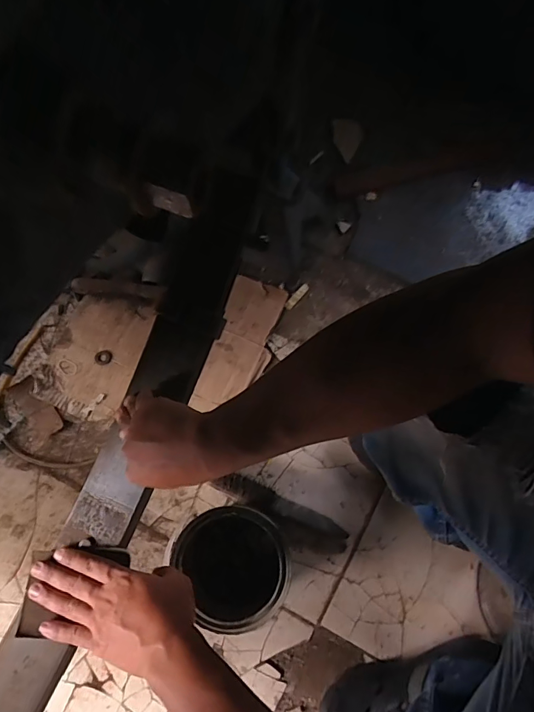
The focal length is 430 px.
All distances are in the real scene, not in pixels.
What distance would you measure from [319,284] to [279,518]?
429 millimetres

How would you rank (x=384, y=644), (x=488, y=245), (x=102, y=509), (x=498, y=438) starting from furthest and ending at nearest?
(x=488, y=245) > (x=384, y=644) > (x=102, y=509) > (x=498, y=438)

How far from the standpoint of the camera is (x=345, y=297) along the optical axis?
80.4cm

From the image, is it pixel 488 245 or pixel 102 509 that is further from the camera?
pixel 488 245

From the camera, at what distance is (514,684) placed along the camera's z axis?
360 millimetres

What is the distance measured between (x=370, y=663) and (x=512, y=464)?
46.8 cm

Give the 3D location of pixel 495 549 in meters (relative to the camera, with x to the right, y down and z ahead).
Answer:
(0.202, 0.172, 0.366)

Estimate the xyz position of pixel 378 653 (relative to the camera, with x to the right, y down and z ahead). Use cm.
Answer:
(16.7, 44.5, 59.3)

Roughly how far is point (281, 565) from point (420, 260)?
1.957 feet

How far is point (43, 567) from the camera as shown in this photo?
1.306ft

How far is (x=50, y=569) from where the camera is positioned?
1.304ft

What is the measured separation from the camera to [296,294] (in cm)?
81.1

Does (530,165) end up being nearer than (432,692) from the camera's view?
No

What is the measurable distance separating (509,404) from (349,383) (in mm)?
110

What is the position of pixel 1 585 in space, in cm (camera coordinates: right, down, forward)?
(-42.3, 36.6, 62.6)

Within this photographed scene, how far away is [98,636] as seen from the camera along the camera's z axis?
36.0 centimetres

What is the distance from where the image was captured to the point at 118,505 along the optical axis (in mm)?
434

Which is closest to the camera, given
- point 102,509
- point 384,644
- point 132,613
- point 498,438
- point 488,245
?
point 498,438

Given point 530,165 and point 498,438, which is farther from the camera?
point 530,165

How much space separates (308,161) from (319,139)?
0.073m

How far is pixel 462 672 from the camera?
506mm

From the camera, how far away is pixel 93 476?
44.5 centimetres

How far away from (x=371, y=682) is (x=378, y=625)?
7.8 cm
